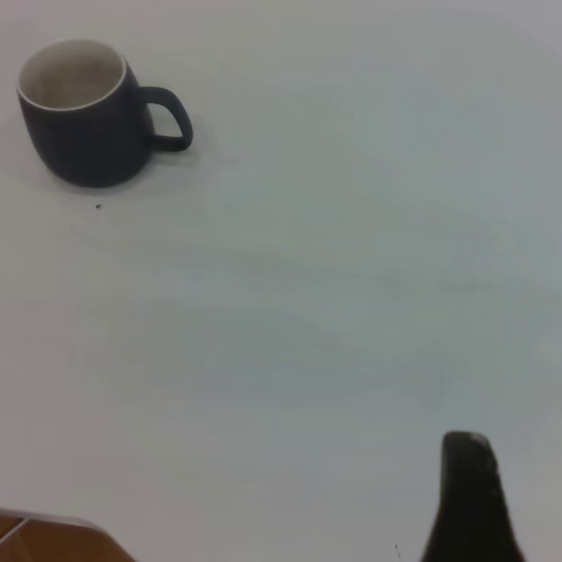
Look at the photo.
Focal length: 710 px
Q: Not the length, the width: how wide is the mug at (84,104)? (Unit: inches) Leave out the unit.
A: 3.7
Q: Give the depth of the mug at (84,104) relative to the camera. (Unit: inches) Leave out the unit.
A: 21.7
Q: Estimate the true distance between the handle at (151,94) and the mug at (84,104). (Unit: inches) Leave out the unit.
A: 2.1
Q: What's the camera depth reading for the handle at (151,94)? (Unit: inches) Leave out the unit.
A: 21.5
